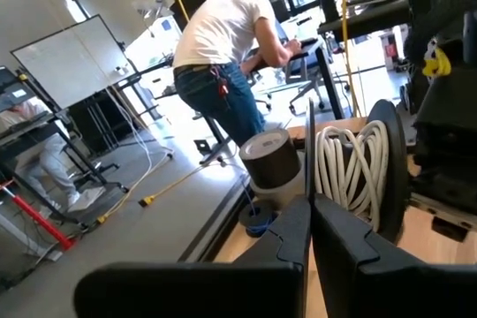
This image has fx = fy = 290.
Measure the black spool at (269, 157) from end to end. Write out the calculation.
True size: about 11.8 cm
Endpoints: (259, 134), (281, 185)
Size in pixels = sqrt((281 - 259)^2 + (185 - 134)^2) = 56 px
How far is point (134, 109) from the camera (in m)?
4.656
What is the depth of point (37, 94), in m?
2.680
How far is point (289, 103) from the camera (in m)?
3.409
